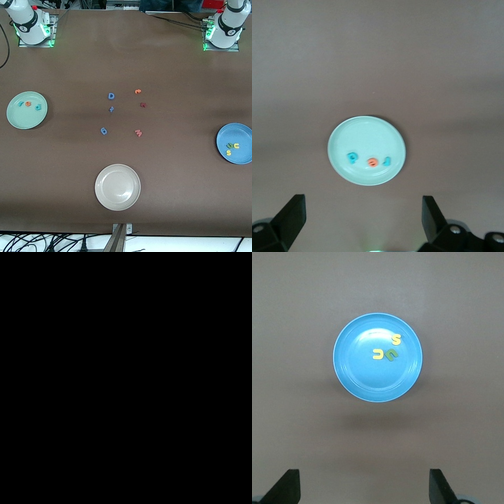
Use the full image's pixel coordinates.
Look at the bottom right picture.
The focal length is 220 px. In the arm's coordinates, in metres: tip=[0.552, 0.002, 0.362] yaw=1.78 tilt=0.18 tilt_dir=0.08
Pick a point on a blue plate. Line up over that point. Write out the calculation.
Blue plate: pixel (355, 374)
Going straight down, the gripper lands at: (378, 377)
Gap right in the image ≈ -0.052 m
Gap up in the image ≈ 0.008 m
Image right, in the arm's axes = (cos(yaw), sin(yaw)) = (cos(1.78), sin(1.78)) = (-0.208, 0.978)
Image up, in the arm's axes = (-sin(yaw), cos(yaw)) = (-0.978, -0.208)
Move = gap right · image right + gap up · image up = -0.052 · (-0.208, 0.978) + 0.008 · (-0.978, -0.208) = (0.003, -0.053) m
Goal = tip + move = (0.552, 0.002) + (0.003, -0.053) = (0.555, -0.051) m
Distance to move = √(0.003² + (-0.053)²) = 0.053 m
Lined up before the move (within 0.02 m)? 0.053 ≥ 0.02, so no
